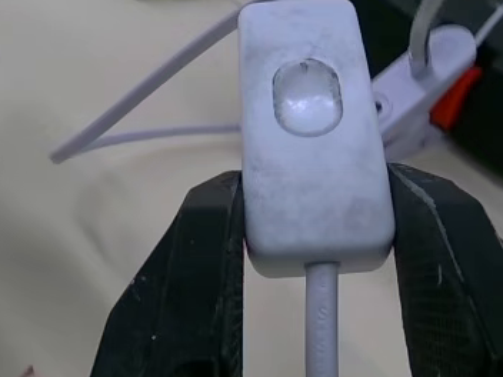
Prompt: is the switch at pixel (310, 129) over 2.4 cm wide
A. No
B. Yes
Response: A

